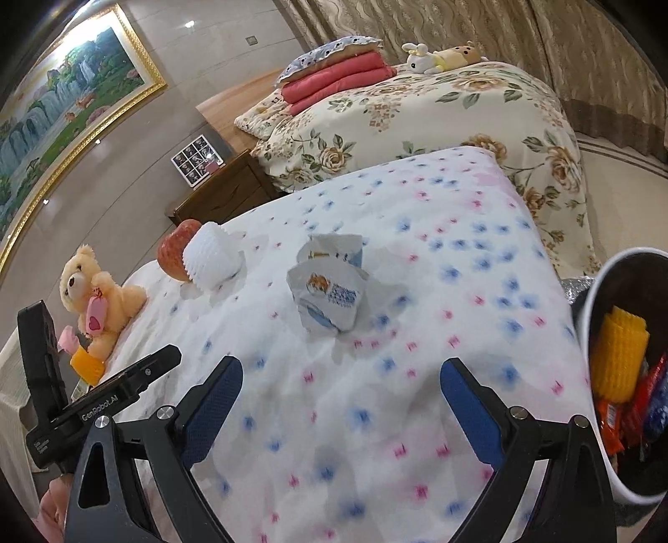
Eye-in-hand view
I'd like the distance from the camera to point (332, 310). approx. 15 cm
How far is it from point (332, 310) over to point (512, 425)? approx. 11 cm
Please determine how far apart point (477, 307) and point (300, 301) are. approx. 10 cm
